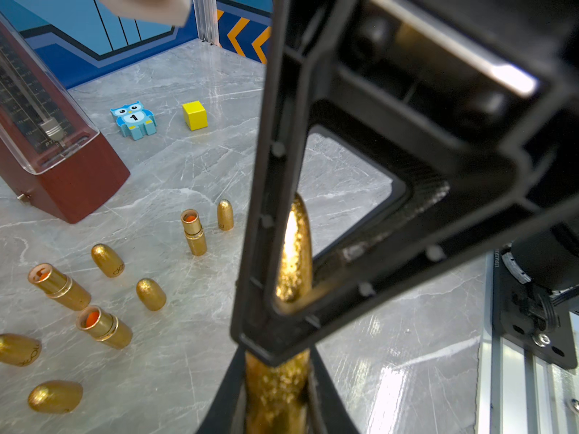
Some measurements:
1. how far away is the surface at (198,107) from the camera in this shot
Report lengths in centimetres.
It's about 38.5 cm away.
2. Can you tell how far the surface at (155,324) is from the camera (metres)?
0.225 m or so.
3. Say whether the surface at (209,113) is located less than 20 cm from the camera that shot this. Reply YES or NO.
NO
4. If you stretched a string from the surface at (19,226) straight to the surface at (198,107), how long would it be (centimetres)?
I get 26.8 cm.
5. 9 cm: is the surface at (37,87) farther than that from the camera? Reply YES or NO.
YES
